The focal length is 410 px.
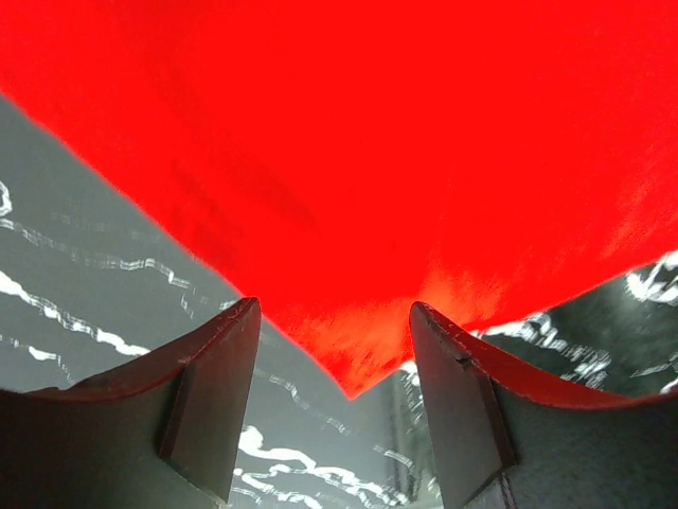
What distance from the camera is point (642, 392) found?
21.0 centimetres

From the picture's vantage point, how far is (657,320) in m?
0.17

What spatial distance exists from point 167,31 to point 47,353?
0.17 meters

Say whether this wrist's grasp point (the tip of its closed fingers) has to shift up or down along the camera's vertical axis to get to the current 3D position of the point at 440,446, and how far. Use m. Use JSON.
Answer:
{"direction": "down", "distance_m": 0.032}

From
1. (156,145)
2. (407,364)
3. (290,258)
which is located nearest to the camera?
(156,145)

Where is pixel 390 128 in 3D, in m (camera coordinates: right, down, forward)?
(0.015, -0.038, 0.122)

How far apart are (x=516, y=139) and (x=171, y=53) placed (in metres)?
0.10

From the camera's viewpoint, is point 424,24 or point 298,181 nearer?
point 424,24

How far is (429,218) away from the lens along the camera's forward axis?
0.14 m

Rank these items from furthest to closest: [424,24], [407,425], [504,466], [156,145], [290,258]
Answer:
[407,425] > [290,258] > [156,145] > [424,24] > [504,466]

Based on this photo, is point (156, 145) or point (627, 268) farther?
point (627, 268)

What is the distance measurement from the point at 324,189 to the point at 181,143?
46 mm

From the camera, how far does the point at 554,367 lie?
197mm

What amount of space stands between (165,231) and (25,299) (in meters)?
0.08

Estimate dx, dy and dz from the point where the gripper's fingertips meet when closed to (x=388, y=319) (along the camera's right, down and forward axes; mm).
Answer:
(22, 7, 25)

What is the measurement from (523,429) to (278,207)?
10.2 cm

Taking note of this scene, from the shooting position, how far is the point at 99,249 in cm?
15.4

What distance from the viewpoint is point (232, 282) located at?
0.534ft

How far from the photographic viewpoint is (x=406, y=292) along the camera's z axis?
16.5 centimetres

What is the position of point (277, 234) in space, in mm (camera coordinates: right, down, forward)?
(-23, -8, 147)

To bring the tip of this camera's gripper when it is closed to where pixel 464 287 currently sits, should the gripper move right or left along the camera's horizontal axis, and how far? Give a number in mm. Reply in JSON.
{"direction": "right", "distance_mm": 51}

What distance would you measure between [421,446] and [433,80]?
0.22m

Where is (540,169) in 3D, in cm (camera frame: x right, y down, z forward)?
(6.3, -2.8, 12.9)

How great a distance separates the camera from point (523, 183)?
5.21 inches

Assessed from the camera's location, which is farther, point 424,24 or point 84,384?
point 424,24

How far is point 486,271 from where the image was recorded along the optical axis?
0.516 feet

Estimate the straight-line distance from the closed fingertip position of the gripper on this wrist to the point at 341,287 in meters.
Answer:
0.02
